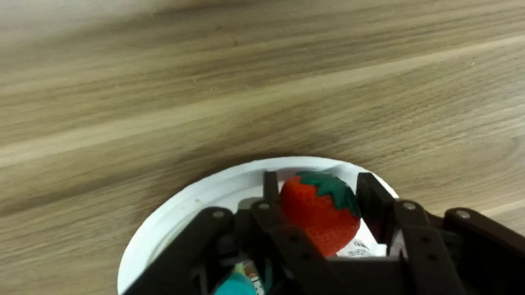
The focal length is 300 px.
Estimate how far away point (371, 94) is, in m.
0.187
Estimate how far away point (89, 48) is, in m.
0.141
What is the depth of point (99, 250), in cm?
20.3
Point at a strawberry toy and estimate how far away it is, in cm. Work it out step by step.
Pixel: (318, 221)
Edge pixels: (291, 177), (354, 238)
Apparent size = sqrt((354 - 291)^2 + (238 - 177)^2) = 88 px
Physical size: about 4.6 cm
Depth = focal length * physical size / apparent size = 300 * 4.6 / 88 = 15.7 cm
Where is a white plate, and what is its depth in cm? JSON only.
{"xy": [141, 241], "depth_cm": 18.5}
